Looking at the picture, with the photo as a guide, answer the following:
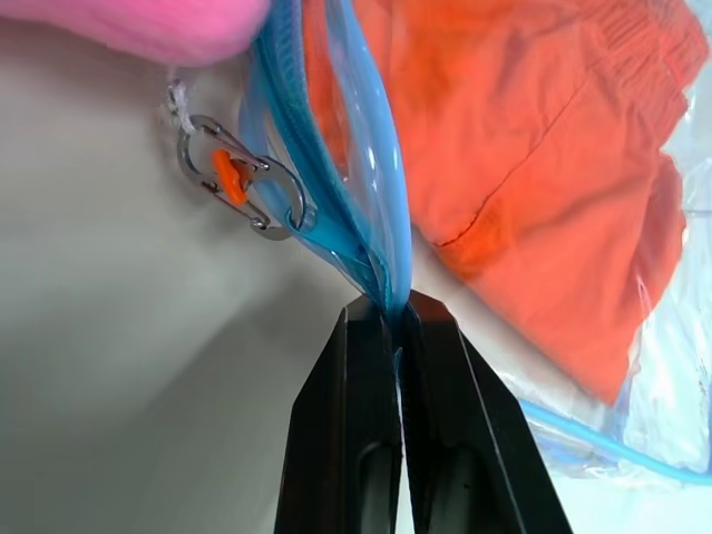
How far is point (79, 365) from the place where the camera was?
0.277ft

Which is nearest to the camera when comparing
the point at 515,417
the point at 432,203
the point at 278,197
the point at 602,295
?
the point at 515,417

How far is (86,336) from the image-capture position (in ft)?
0.283

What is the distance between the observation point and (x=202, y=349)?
0.097 m

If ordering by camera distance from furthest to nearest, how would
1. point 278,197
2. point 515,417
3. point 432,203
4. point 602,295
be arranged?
point 602,295, point 432,203, point 278,197, point 515,417

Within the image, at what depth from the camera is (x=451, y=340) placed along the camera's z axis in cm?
7.2

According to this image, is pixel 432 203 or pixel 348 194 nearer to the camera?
pixel 348 194

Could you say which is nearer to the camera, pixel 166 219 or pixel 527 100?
pixel 166 219

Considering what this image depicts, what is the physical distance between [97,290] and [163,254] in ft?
0.049

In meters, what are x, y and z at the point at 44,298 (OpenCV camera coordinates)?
(-0.061, 0.006, 0.084)

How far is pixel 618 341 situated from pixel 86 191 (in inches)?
7.48

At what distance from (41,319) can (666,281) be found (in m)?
0.246

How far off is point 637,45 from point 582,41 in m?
0.054

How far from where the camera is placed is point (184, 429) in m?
0.091

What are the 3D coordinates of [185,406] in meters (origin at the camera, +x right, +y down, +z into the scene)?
(-0.036, 0.029, 0.092)

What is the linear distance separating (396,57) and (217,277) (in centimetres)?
8.4

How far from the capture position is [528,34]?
0.177 meters

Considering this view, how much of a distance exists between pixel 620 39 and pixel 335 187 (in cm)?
21.6

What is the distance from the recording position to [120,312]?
9.1 cm

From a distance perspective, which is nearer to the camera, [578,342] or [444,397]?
[444,397]

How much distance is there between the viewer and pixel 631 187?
0.195m

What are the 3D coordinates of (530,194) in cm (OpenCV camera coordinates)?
(6.4, -2.6, 16.0)

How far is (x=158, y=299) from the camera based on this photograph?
0.312 feet
